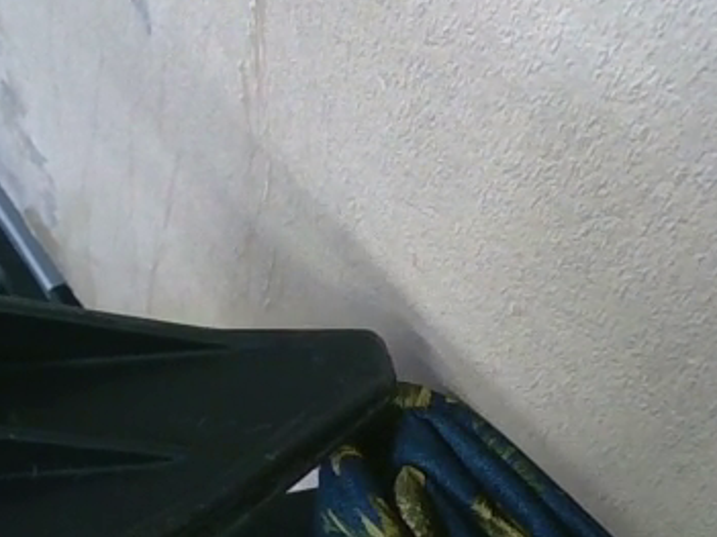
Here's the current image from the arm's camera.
Question: What is the depth value of the point at <74, 127>? (Unit: centimetres) Number only.
Answer: 28.6

Question: What is the depth value of the point at <299, 37>? (Unit: centimetres) Number only.
Answer: 15.5

Question: What is the depth value of the point at <225, 15>? (Unit: centimetres) Number only.
Answer: 17.5

Question: What is the depth value of the point at <329, 166>? (Unit: centimetres) Number only.
Answer: 16.1

Question: What is the depth value of the point at <570, 72>? (Unit: centimetres) Number only.
Answer: 10.5

Question: What is the depth value of the point at <25, 452>? (Unit: centimetres) Number only.
Answer: 13.0

Question: Estimate how far from the lens the point at <505, 94> is. (Unit: centimetres) Number only.
Answer: 11.6

